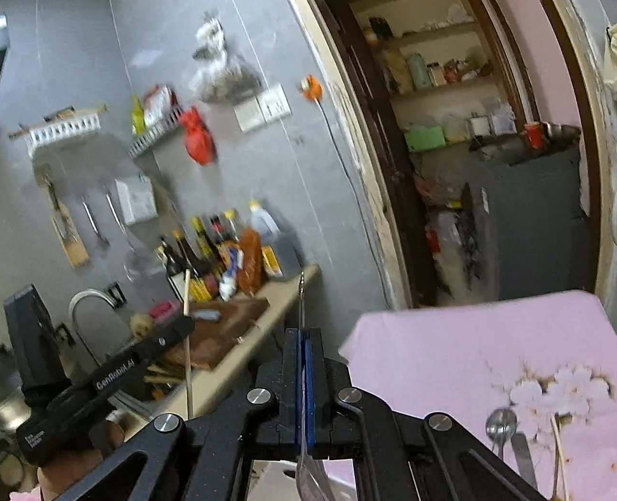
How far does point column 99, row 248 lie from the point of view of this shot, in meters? Roughly 0.795 meters.
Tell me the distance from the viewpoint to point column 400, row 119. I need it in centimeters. 180.1 centimeters, roughly.
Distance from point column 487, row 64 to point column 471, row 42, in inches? Looks like 7.4 inches.
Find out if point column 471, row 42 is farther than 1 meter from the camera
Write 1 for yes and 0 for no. 1
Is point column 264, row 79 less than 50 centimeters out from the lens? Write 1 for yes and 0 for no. 0
